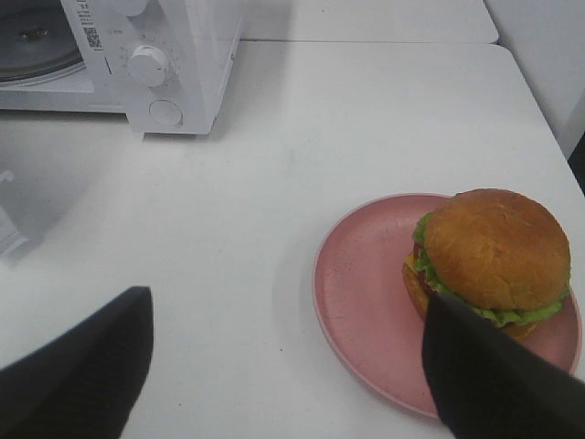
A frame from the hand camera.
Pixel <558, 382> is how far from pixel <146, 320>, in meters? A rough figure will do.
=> approx 0.09 m
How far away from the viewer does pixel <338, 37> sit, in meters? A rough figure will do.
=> I'd estimate 0.70 m.
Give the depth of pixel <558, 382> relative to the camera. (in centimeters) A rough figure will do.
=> I'd say 8 cm.
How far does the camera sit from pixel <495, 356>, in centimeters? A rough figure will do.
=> 9 cm.
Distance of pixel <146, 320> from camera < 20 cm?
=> Yes
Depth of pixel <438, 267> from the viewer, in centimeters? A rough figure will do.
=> That's 33 cm.
